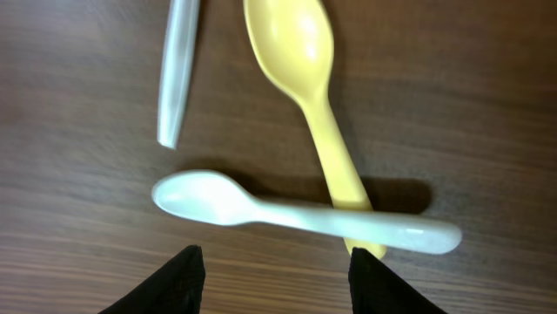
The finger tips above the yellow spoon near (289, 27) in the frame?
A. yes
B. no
B
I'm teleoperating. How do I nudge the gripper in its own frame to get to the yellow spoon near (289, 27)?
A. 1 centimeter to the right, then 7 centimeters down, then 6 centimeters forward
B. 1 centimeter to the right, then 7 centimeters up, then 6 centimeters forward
B
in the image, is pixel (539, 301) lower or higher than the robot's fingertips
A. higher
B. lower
B
